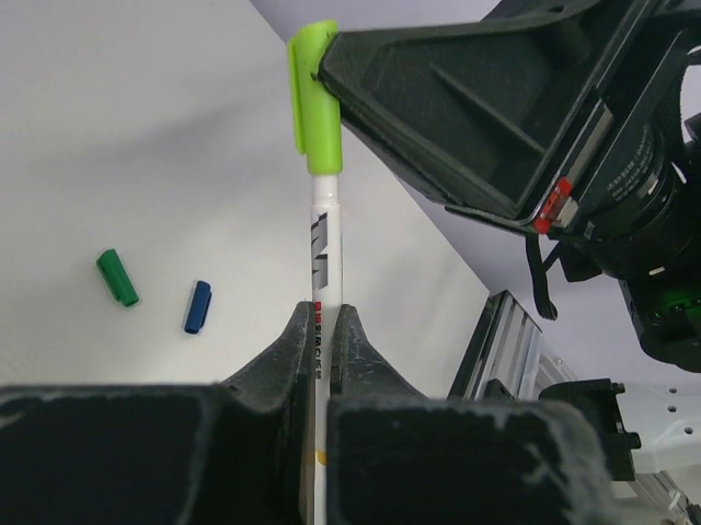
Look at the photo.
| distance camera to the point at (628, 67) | 144 millimetres. |
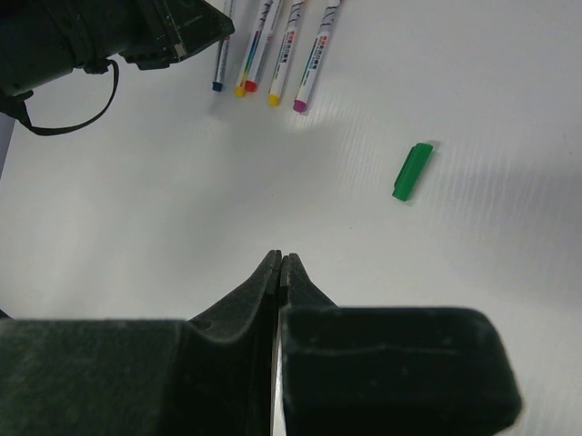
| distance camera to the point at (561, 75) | 215 millimetres. |
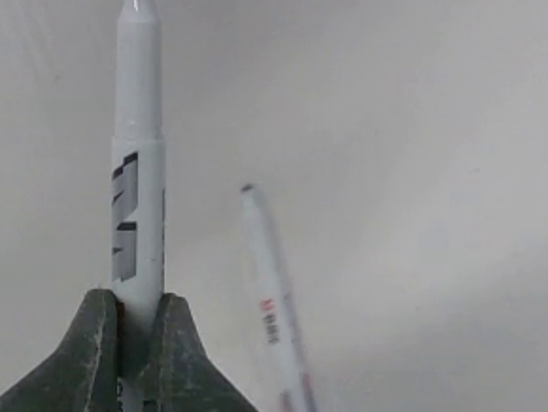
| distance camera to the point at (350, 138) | 265 millimetres. |
